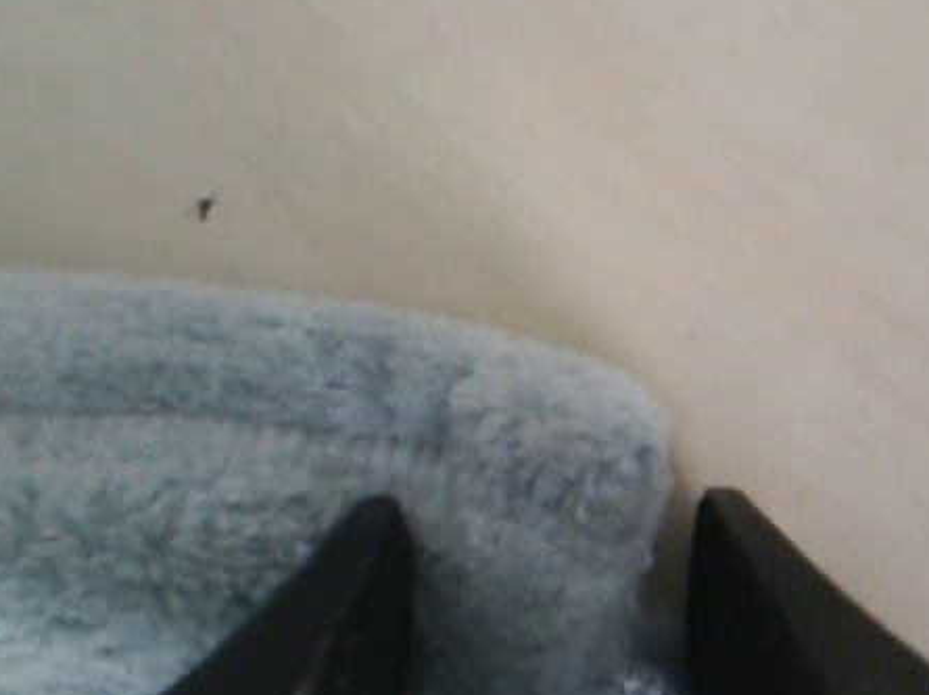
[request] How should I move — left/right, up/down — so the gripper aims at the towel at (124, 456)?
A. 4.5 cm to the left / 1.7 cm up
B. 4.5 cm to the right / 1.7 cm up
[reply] A
